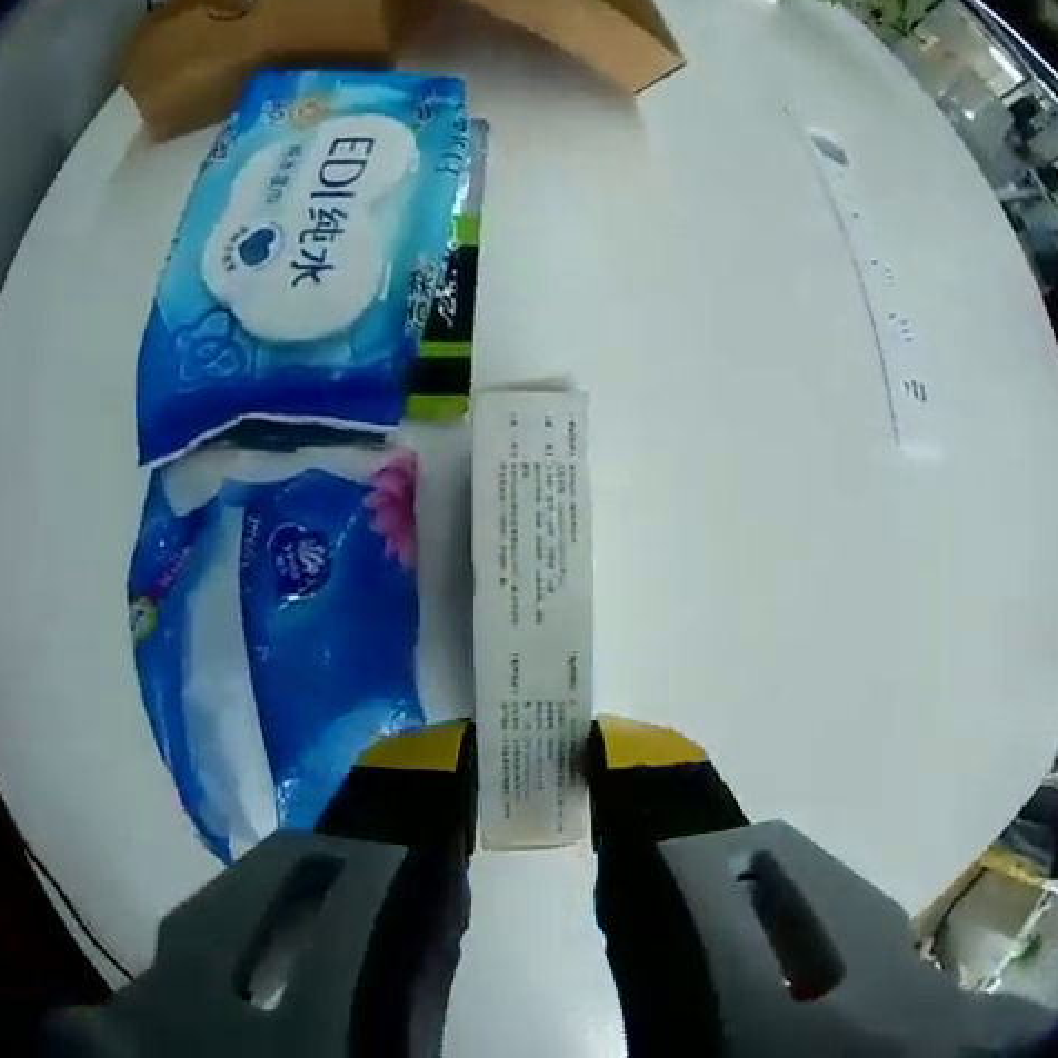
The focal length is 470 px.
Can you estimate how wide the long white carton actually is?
28 millimeters
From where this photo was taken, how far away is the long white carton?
108 millimeters
